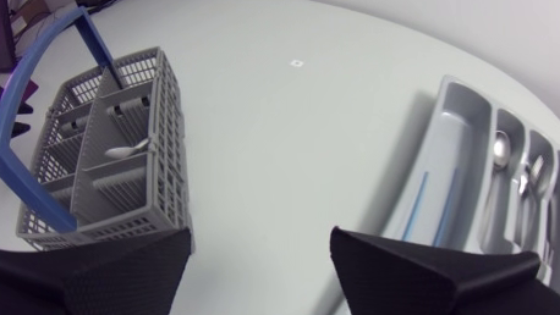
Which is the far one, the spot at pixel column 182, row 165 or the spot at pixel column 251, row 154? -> It would be the spot at pixel column 251, row 154.
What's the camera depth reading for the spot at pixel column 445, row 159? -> 32.1 cm, roughly.
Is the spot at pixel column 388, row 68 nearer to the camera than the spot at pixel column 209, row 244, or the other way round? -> The spot at pixel column 209, row 244 sits closer.
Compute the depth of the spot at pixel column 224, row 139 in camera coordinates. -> Around 35.3 cm.
